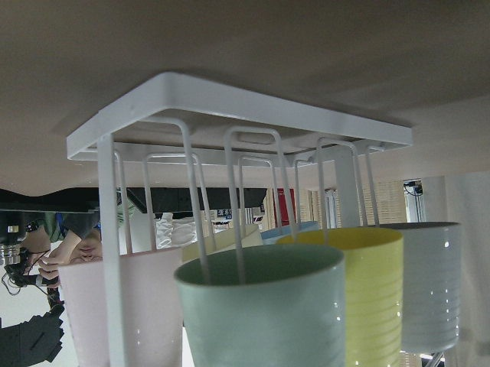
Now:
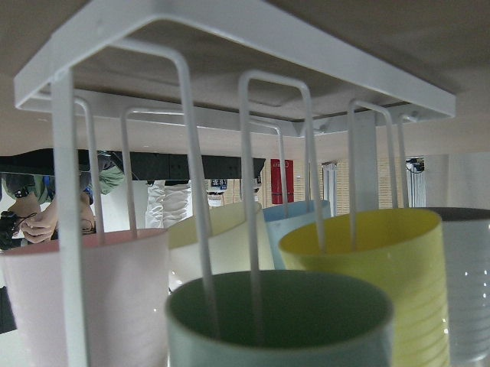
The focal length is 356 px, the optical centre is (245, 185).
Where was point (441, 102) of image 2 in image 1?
[395, 136]
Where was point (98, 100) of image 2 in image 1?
[126, 149]
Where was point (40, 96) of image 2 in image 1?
[87, 150]
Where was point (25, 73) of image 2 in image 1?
[78, 134]
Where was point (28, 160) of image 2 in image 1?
[52, 199]
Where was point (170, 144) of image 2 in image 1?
[178, 179]
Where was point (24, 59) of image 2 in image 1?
[78, 124]
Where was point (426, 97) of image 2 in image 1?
[379, 134]
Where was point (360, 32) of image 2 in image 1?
[313, 96]
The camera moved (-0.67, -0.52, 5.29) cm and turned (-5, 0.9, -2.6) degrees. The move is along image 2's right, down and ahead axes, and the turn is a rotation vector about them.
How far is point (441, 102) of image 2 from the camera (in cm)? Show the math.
Match in image 1: (395, 136)
Lens distortion: small
Corrected for the turn = (395, 136) rotated by (5, -0.9, 2.6) degrees = (393, 111)
Parallax in x = 393 - 441 = -48 px
Pixels from centre = 393 - 245 = 148 px
Depth = (focal length · move right - pixels from centre · move ahead) / parallax = (356 · (-0.67) - 148 · 5.29) / (-48) = (-238.52 - 782.92) / (-48) = -1021.44 / (-48) = 21.3 cm
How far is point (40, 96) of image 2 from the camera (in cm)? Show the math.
Match in image 1: (87, 150)
Lens distortion: small
Corrected for the turn = (87, 150) rotated by (5, -0.9, 2.6) degrees = (81, 110)
Parallax in x = 81 - 40 = 41 px
Pixels from centre = 81 - 245 = -164 px
Depth = (focal length · move right - pixels from centre · move ahead) / parallax = (356 · (-0.67) - (-164) · 5.29) / 41 = (-238.52 - (-867.56)) / 41 = 629.04 / 41 = 15.3 cm
